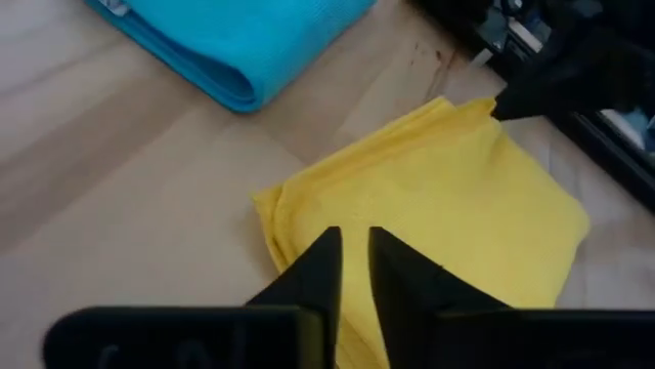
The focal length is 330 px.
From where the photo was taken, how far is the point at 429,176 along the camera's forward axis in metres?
0.211

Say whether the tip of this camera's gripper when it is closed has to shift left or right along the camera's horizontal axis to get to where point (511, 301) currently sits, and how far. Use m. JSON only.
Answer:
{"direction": "right", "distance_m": 0.102}

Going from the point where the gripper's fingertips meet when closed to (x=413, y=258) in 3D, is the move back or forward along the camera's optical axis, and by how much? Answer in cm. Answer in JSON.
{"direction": "back", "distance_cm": 2.9}

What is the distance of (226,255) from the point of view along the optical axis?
5.52 inches

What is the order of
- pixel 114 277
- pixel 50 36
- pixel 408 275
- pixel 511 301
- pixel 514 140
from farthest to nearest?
1. pixel 514 140
2. pixel 511 301
3. pixel 50 36
4. pixel 114 277
5. pixel 408 275

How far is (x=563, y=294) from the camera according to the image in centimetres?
23.7

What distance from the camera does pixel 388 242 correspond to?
9.2 centimetres

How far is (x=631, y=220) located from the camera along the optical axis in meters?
0.354

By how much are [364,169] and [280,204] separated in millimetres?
58

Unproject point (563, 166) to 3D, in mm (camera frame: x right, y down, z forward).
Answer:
(236, -22, 332)

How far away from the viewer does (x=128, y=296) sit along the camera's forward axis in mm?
118

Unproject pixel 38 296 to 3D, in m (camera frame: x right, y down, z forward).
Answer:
(-0.095, 0.035, 0.106)

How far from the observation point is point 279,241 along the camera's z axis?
147mm

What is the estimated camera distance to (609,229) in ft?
1.052

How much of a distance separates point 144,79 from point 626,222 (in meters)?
0.453

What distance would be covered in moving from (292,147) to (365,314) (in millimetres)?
94

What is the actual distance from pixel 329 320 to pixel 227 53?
0.476ft

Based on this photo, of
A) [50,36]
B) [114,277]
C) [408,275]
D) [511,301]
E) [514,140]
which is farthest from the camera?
[514,140]

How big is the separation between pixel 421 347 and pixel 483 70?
35.1 centimetres

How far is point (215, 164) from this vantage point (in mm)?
156

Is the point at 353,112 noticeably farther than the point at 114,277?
Yes

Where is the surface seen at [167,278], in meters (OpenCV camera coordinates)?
(-0.062, 0.034, 0.126)

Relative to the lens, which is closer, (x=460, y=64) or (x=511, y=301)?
(x=511, y=301)

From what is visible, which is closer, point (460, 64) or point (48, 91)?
point (48, 91)

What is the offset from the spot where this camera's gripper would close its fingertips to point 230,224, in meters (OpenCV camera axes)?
(-0.054, -0.003, 0.038)

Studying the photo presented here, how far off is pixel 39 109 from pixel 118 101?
0.091 feet

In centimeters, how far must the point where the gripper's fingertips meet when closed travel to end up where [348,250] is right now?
5.5
